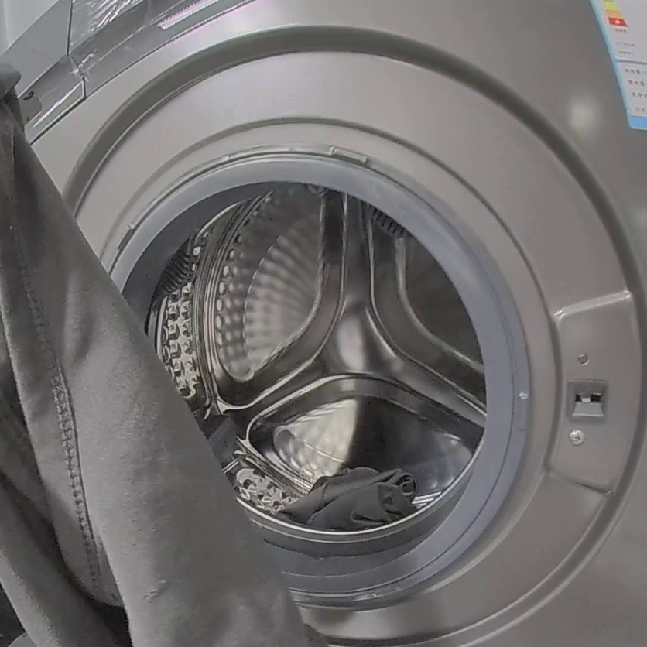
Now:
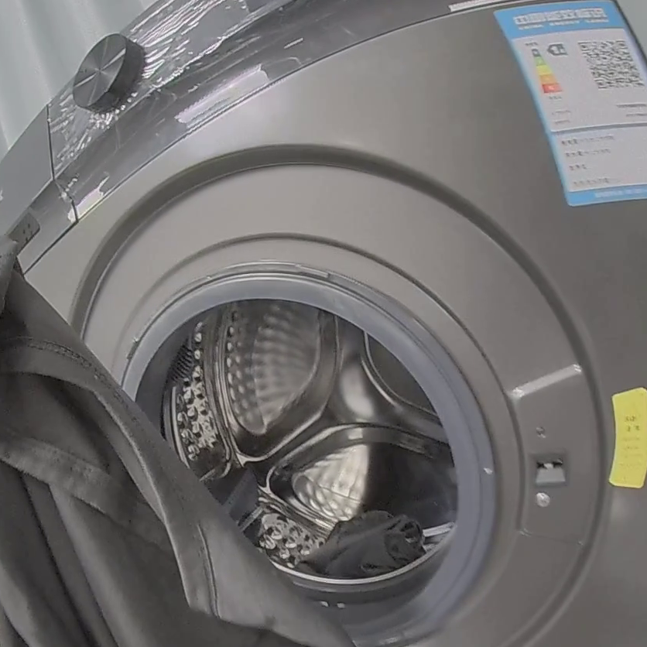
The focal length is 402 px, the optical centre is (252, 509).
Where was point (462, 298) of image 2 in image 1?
[511, 203]
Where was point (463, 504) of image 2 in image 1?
[488, 437]
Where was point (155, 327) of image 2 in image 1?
[157, 212]
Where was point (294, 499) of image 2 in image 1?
[273, 454]
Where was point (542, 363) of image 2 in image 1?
[590, 284]
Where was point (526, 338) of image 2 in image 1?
[576, 256]
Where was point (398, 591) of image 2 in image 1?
[391, 545]
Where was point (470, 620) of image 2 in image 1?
[476, 575]
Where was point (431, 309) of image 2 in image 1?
[476, 211]
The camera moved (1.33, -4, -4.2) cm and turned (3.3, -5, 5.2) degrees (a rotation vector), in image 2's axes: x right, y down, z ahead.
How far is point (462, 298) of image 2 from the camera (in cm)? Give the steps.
Same point in image 1: (511, 203)
Lens distortion: too large to triangulate
Depth ~ 18.5 cm
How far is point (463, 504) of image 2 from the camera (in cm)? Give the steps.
Same point in image 1: (488, 437)
Lens distortion: too large to triangulate
Depth ~ 23.7 cm
